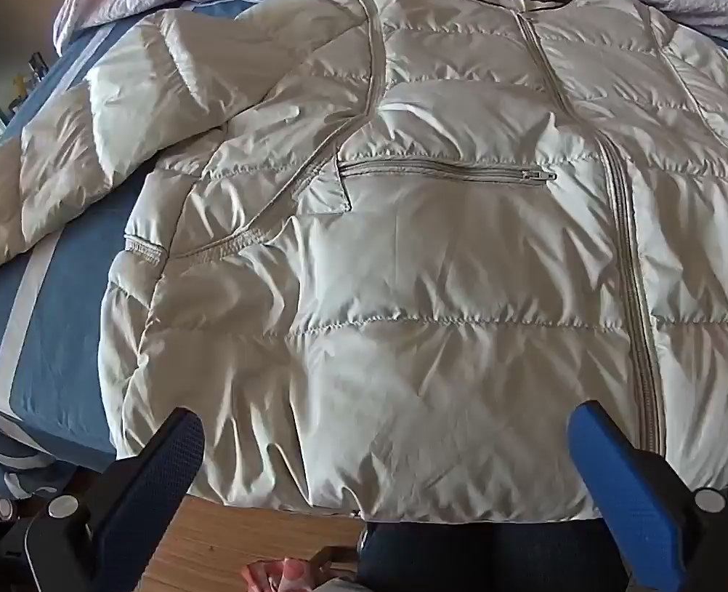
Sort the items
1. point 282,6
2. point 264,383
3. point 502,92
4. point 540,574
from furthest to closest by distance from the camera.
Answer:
1. point 282,6
2. point 540,574
3. point 502,92
4. point 264,383

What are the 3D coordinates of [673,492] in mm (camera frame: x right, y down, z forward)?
(58, 38, 64)

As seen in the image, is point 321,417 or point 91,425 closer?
point 321,417

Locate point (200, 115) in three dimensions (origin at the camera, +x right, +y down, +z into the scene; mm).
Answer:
(-118, -128, 287)

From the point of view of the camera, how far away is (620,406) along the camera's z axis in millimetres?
179

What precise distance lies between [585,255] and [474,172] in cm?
7.8

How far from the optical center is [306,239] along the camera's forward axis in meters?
0.227

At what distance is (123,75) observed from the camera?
305mm

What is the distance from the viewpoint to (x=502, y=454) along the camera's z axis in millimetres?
167

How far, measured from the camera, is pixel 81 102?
1.067 ft

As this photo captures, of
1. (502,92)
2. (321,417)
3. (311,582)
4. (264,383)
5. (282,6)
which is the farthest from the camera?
(311,582)

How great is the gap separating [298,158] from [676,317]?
0.231 meters

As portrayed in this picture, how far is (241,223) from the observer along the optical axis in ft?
0.798

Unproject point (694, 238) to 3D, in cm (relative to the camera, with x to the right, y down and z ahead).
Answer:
(19.3, -3.2, 20.8)

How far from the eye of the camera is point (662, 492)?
6.5 centimetres

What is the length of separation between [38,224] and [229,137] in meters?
0.172

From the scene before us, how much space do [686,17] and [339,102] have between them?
495 millimetres

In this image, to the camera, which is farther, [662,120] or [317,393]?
[662,120]

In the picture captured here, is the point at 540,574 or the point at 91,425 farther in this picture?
the point at 540,574

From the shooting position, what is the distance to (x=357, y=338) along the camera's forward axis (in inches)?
7.80

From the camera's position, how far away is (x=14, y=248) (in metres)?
0.280

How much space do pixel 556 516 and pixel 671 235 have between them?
163mm

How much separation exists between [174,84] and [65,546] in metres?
0.321
